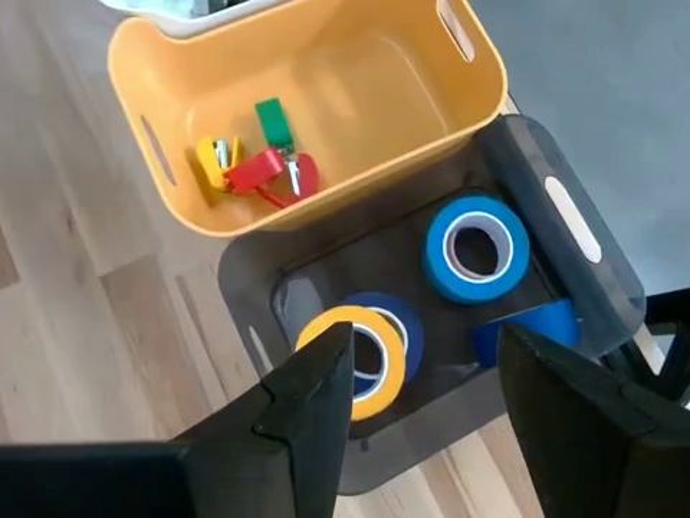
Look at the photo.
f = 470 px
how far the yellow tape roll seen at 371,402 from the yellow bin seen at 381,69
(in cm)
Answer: Best guess: 23.8 cm.
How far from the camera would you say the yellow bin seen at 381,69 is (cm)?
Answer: Roughly 34.6 cm from the viewpoint.
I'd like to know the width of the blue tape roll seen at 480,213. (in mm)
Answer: 64 mm or so.
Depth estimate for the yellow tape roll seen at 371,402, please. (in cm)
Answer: Looks like 24.8 cm.
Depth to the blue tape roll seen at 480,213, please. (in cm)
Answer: It's 27.7 cm away.
